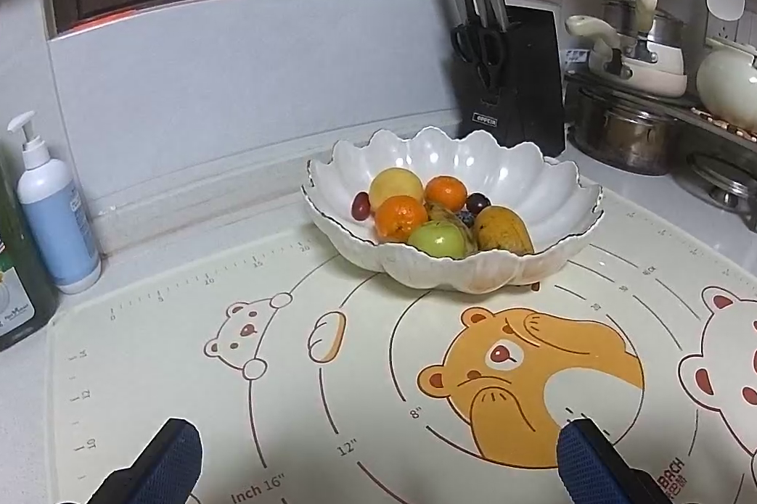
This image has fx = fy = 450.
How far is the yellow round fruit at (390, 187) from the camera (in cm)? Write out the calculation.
Actual size ≈ 5.1 cm
Endpoints: (369, 192), (420, 181)
Size in the image = √((420 − 369)² + (192 − 181)²) = 52 px
Distance from the camera = focal length × actual size / size in the image = 450 × 5.1 / 52 = 44.1 cm
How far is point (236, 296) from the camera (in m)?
0.376
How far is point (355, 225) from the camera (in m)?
0.442
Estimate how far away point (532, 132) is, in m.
0.573
